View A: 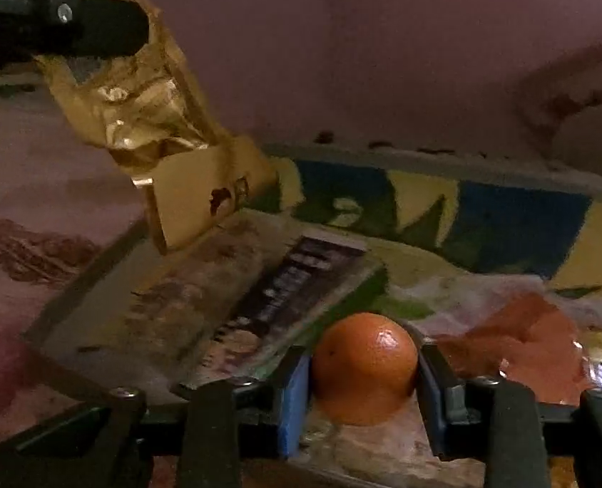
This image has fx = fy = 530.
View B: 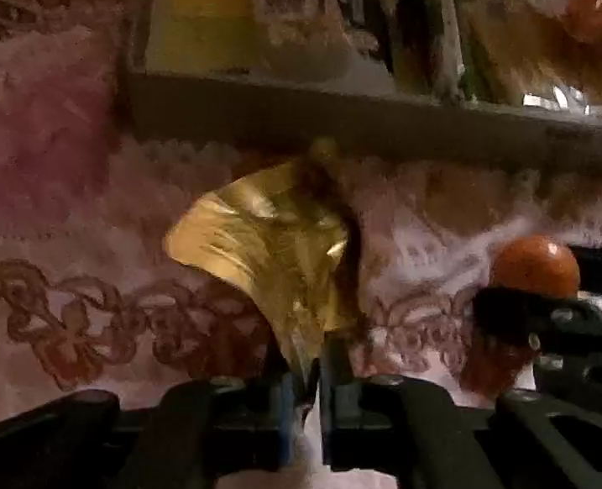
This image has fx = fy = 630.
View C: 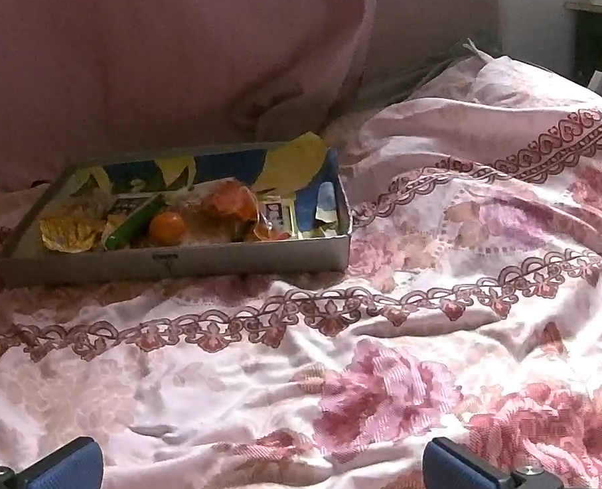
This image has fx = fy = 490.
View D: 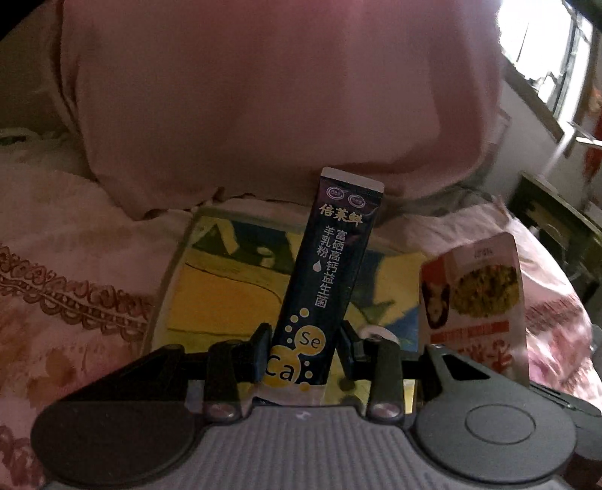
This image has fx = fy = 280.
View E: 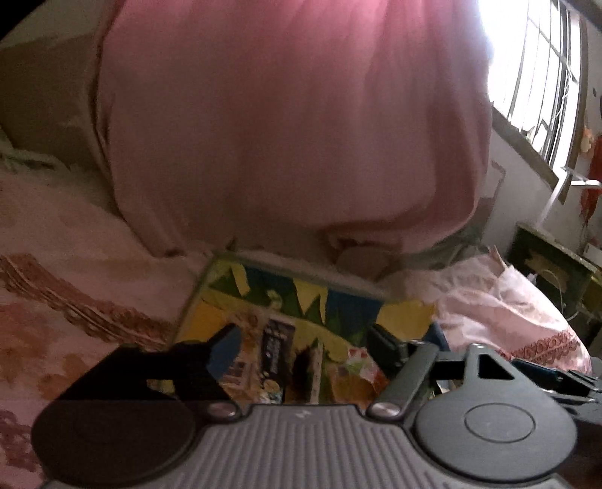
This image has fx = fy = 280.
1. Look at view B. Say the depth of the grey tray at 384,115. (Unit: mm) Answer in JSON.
{"value_mm": 240}
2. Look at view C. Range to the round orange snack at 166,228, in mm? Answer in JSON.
{"value_mm": 441}
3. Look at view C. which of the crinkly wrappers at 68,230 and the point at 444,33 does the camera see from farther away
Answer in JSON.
{"value": "point at 444,33"}
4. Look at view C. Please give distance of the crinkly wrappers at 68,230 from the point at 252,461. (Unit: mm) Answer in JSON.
{"value_mm": 303}
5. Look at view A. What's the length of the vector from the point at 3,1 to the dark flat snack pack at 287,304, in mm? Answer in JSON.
{"value_mm": 226}
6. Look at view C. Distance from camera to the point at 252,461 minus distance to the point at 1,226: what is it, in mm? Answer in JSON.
{"value_mm": -273}
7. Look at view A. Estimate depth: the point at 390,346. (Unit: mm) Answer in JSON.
{"value_mm": 131}
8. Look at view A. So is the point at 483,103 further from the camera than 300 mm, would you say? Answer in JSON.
{"value": true}
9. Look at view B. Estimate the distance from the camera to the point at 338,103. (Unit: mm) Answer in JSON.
{"value_mm": 235}
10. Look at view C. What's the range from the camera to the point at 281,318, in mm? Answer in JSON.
{"value_mm": 380}
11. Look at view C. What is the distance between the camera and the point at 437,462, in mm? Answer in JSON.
{"value_mm": 116}
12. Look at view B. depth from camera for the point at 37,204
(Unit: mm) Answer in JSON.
{"value_mm": 211}
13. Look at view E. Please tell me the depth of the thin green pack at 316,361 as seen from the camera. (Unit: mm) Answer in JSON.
{"value_mm": 273}
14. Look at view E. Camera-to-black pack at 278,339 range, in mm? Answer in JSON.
{"value_mm": 314}
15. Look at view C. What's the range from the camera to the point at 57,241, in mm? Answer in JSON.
{"value_mm": 430}
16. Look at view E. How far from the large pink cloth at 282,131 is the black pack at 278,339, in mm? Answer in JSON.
{"value_mm": 371}
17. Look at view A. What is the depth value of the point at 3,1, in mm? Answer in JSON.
{"value_mm": 81}
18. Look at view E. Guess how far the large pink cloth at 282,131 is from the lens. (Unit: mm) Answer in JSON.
{"value_mm": 482}
